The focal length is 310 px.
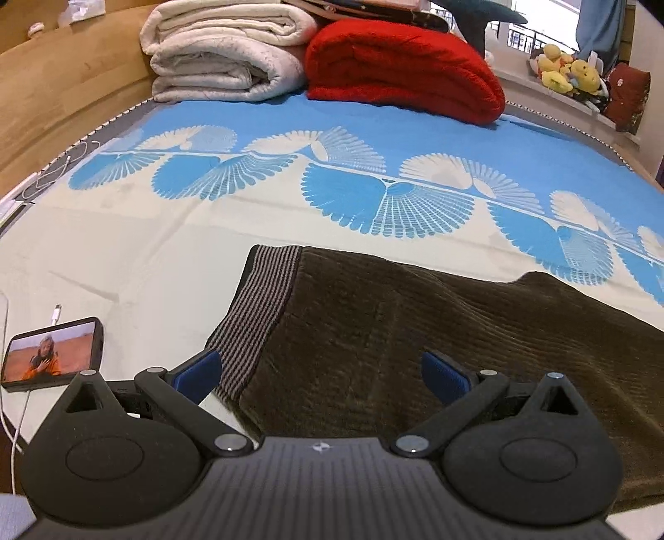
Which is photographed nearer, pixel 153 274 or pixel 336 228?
pixel 153 274

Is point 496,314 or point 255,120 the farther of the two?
point 255,120

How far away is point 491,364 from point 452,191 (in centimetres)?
32.4

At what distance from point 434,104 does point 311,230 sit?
2.124ft

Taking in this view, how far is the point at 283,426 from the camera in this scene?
0.19m

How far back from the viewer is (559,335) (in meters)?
0.25

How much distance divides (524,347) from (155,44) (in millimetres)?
1299

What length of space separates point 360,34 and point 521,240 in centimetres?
64.8

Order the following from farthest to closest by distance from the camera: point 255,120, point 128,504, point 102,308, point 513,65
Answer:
point 513,65, point 255,120, point 102,308, point 128,504

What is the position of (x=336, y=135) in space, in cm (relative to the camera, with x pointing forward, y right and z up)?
(59.7, 2.6, 29.5)

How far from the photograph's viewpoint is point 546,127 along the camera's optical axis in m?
0.84

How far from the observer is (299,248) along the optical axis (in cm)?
27.4

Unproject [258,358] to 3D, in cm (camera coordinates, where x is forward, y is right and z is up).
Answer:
(21.2, -4.7, -5.7)

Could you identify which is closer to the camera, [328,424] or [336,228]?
[328,424]

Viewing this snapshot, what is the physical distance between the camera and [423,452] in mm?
55

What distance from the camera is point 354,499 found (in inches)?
1.70

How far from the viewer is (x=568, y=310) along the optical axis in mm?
264

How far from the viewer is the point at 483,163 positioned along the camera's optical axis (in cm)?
55.9

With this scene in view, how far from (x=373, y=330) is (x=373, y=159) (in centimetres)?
38.1

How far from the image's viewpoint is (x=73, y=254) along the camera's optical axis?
0.35 m

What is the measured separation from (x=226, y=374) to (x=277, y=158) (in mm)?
423

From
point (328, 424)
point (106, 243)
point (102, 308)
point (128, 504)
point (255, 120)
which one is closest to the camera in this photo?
point (128, 504)

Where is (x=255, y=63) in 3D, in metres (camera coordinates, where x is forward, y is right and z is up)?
(0.704, -0.195, 0.602)
